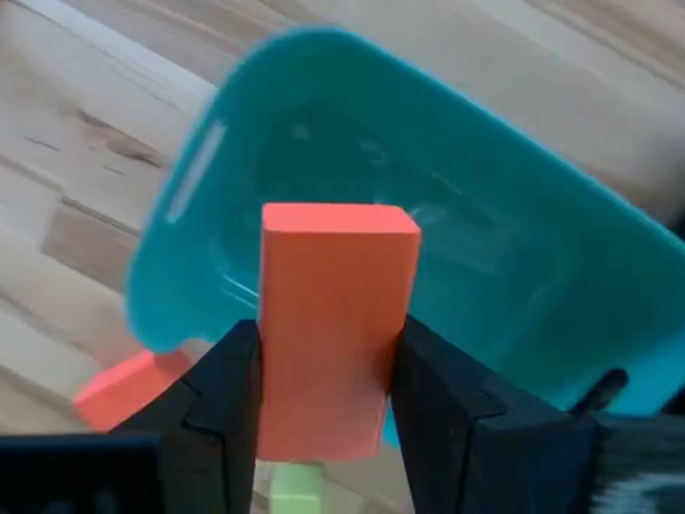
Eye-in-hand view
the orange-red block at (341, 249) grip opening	27 mm
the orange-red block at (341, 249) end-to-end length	56 mm
